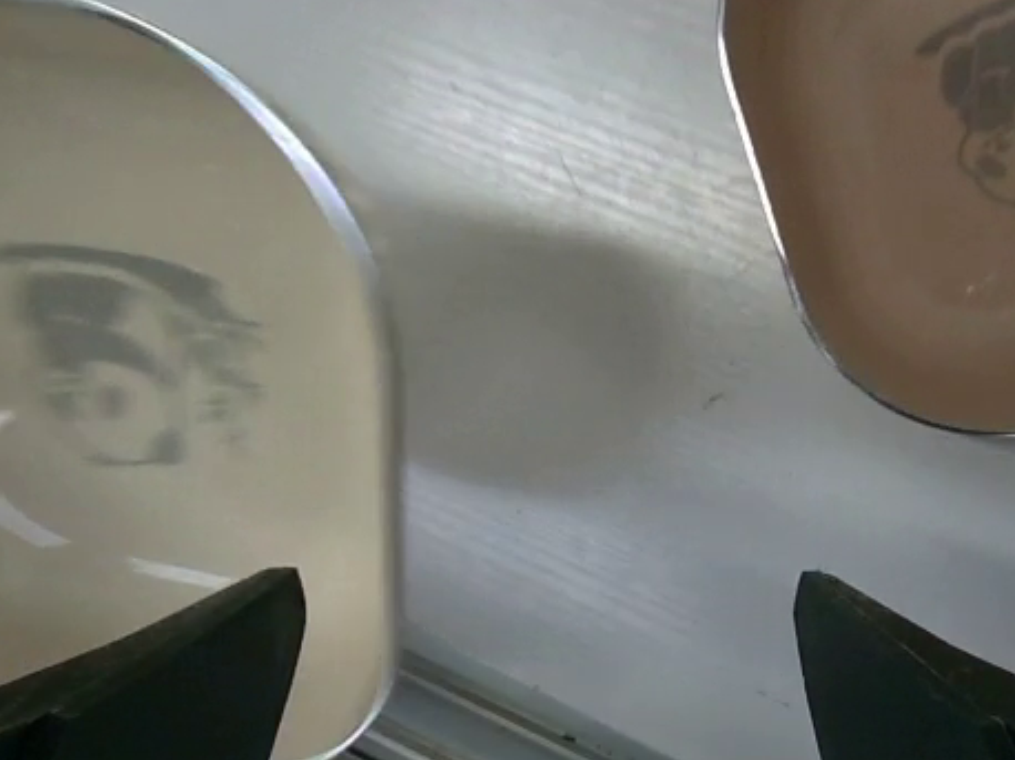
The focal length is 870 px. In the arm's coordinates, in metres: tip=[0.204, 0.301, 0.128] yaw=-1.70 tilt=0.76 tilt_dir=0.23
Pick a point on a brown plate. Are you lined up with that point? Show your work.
Brown plate: at (1009, 156)
Going straight down, the gripper lands at: (682, 487)
Error right in the picture ~ 0.080 m
Error up in the picture ~ 0.087 m
Picture right, in the arm's axes = (cos(yaw), sin(yaw)) = (cos(-1.70), sin(-1.70)) = (-0.129, -0.992)
Picture up, in the arm's axes = (-sin(yaw), cos(yaw)) = (0.992, -0.129)
Move = error right * picture right + error up * picture up = 0.080 * (-0.129, -0.992) + 0.087 * (0.992, -0.129) = (0.076, -0.091) m
Target = tip + move = (0.204, 0.301) + (0.076, -0.091) = (0.280, 0.210) m
Length of the move = sqrt(0.076**2 + (-0.091)**2) = 0.119 m
Lined up (within 0.02 m)? 0.119 >= 0.02, so no
